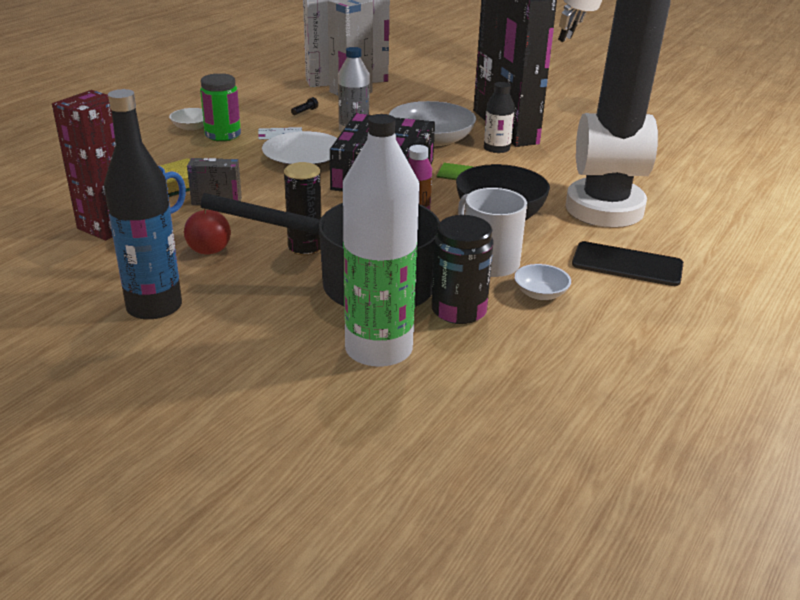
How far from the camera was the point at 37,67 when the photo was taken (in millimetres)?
2018

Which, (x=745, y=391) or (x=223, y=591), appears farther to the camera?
(x=745, y=391)

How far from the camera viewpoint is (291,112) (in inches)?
70.53

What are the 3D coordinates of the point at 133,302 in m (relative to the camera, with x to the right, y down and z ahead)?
(-0.356, 0.003, 1.158)

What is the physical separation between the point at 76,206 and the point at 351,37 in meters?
0.743

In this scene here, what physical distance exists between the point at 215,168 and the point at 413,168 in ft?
1.059

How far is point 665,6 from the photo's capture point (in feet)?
4.068

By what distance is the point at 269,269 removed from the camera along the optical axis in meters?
1.285

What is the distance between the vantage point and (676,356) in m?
1.127

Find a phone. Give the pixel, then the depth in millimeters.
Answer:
(628, 263), 1309 millimeters

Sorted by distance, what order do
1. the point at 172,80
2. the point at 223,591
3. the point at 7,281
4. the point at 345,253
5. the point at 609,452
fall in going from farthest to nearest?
the point at 172,80, the point at 7,281, the point at 345,253, the point at 609,452, the point at 223,591

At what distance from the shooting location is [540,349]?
1.133 meters

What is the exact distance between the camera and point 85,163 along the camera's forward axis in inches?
50.44

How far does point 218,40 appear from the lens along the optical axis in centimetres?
222.7

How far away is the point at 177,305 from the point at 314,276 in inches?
7.97

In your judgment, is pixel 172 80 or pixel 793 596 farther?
pixel 172 80

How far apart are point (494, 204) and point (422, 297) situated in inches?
8.10

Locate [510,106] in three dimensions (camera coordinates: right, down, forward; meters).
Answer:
(0.206, -0.361, 1.622)
